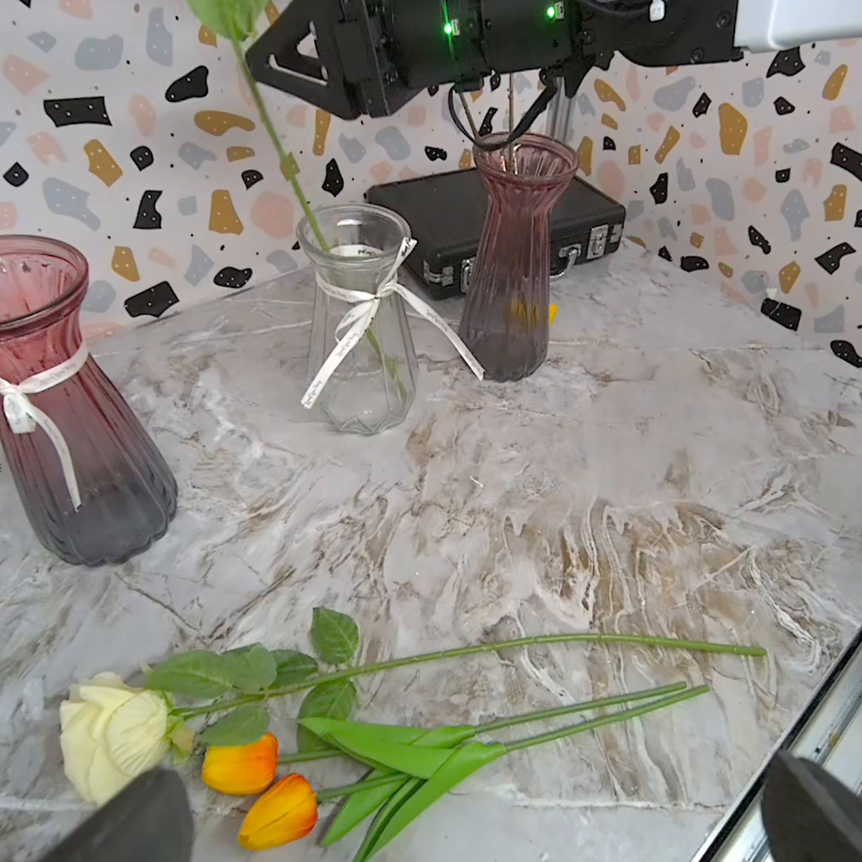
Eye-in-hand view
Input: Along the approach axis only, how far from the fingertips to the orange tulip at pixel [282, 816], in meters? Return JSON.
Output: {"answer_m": 0.16}
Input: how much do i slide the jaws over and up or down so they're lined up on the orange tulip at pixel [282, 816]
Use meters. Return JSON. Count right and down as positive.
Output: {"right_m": -0.11, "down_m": 0.24}
